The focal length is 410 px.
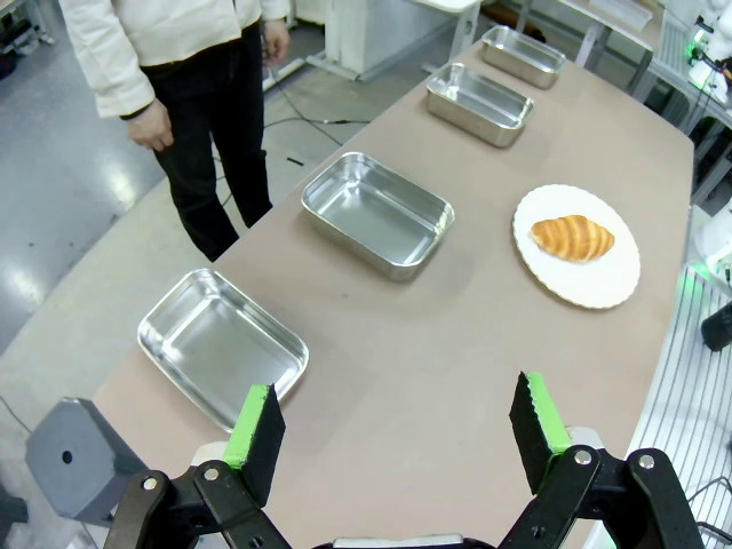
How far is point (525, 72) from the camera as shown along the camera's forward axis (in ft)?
2.545

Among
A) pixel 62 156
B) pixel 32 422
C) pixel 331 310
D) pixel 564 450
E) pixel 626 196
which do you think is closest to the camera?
pixel 564 450

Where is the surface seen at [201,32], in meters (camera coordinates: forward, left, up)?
(0.663, 0.320, 0.483)

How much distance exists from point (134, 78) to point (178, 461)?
63.3cm

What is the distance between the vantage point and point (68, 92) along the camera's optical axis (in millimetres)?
2139

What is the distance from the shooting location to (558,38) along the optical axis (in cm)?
269.1

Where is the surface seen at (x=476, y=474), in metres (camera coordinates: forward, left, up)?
(0.425, -0.125, -0.220)

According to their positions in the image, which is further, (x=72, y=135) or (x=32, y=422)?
(x=72, y=135)

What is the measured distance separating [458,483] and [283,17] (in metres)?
1.039

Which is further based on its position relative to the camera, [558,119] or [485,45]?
[485,45]

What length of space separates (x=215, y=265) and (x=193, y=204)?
725mm

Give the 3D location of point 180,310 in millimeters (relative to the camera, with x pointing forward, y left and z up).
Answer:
(473, 227, -37)

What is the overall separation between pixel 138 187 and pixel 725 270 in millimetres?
2236

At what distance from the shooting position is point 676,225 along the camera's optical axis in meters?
0.635

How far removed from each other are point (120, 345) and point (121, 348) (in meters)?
0.011

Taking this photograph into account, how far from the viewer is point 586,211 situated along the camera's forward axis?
61.2 centimetres

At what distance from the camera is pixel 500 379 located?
19.03 inches

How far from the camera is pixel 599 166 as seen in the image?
2.250ft

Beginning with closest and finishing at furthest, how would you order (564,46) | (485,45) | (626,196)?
(626,196), (485,45), (564,46)

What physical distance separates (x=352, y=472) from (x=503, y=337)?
25.1 cm

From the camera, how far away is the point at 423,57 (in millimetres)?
2304

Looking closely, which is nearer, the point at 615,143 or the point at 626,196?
the point at 626,196

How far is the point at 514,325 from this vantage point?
51.9 centimetres
